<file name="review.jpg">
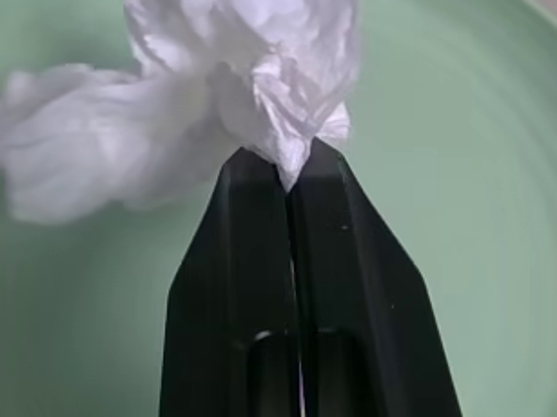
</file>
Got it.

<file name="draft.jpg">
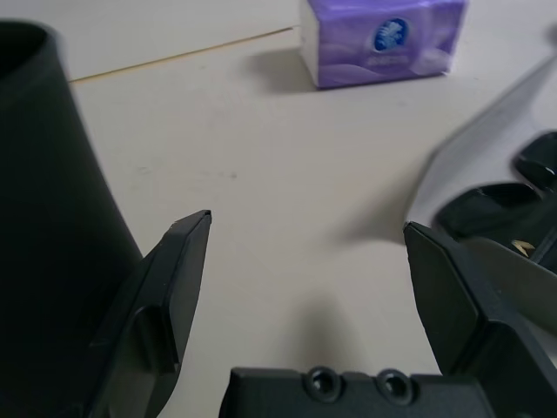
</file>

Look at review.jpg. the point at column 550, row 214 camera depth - 20 cm
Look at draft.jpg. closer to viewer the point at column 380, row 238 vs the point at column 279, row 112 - The point at column 380, row 238
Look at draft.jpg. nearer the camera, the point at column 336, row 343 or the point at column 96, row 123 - The point at column 336, row 343
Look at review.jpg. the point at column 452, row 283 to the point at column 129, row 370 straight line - 8 cm
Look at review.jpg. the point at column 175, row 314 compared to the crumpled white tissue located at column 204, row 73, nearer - The point at column 175, row 314
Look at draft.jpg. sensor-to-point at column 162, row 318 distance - 8 cm
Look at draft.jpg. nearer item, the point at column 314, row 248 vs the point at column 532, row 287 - The point at column 532, row 287
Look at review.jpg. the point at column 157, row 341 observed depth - 16 cm
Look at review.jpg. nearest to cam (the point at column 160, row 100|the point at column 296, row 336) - The point at column 296, row 336
